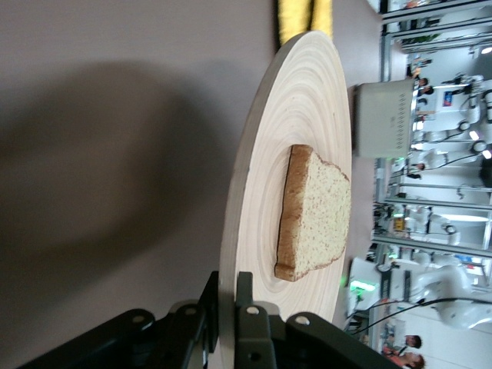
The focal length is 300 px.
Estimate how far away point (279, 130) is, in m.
0.23
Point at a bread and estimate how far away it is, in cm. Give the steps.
Pixel: (315, 217)
Opposite edges: (308, 272), (322, 160)
Apparent size = sqrt((322 - 308)^2 + (272 - 160)^2) = 113 px
Physical size: about 10.4 cm
Distance = focal length * physical size / apparent size = 300 * 10.4 / 113 = 27.6 cm
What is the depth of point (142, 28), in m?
0.23
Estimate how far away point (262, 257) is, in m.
0.23
